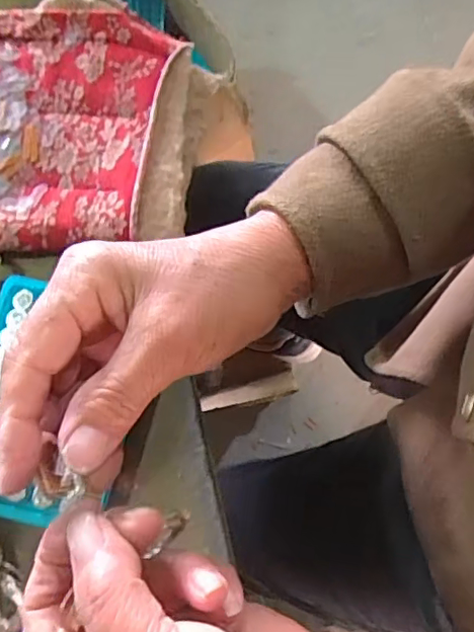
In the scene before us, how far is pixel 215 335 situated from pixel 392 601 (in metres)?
0.344

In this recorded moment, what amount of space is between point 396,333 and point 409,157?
0.201m

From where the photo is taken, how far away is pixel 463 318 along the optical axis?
35.0cm

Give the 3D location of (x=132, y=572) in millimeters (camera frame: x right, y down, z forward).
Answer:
(-34, 84, 189)

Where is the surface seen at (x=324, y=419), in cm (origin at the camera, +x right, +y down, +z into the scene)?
(16.0, 18.7, 100.9)

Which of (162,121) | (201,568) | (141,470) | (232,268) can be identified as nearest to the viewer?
(201,568)

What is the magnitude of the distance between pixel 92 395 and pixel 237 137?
0.818m

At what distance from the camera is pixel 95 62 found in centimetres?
37.6

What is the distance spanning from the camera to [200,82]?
39.8 centimetres

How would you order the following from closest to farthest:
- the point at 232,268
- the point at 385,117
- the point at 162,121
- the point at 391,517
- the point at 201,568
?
the point at 201,568
the point at 232,268
the point at 385,117
the point at 162,121
the point at 391,517

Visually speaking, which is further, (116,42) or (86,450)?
(116,42)

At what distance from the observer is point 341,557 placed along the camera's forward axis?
1.518 feet

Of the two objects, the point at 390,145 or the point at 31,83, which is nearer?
the point at 390,145

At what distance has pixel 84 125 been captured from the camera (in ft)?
1.219

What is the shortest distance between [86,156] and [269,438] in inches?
28.52

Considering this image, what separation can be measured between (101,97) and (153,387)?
23.6cm

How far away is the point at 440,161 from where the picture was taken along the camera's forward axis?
0.803 ft

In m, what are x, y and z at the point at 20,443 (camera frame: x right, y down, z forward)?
(-0.073, 0.044, 0.202)

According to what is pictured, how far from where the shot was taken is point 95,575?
185 millimetres

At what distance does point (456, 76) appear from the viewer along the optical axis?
28.0 cm

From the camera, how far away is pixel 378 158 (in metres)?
0.244

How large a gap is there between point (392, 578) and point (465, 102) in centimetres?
36.1

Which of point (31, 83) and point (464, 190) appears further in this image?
point (31, 83)
